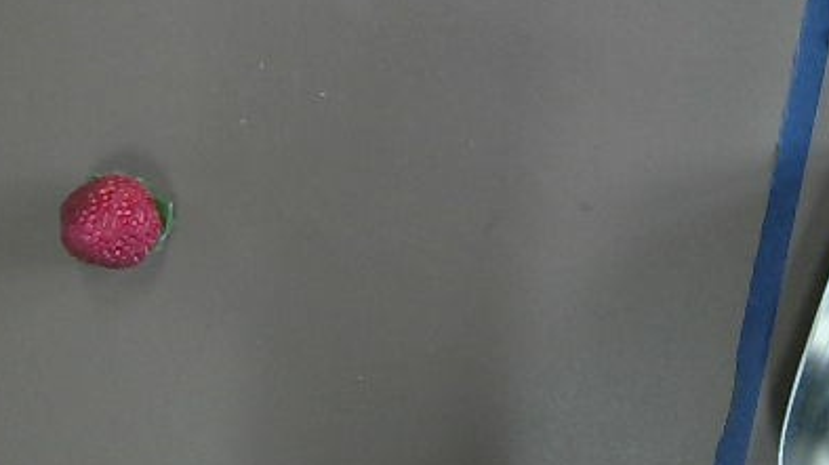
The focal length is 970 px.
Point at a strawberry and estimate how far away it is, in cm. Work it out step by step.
Location: (112, 221)
Endpoints: (62, 221), (169, 221)
Apparent size = 169 - 62 = 107 px
Actual size: about 3.3 cm
Depth = focal length * actual size / apparent size = 970 * 3.3 / 107 = 29.9 cm
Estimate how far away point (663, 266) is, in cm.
32.3
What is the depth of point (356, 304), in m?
0.33
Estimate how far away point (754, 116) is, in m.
0.32
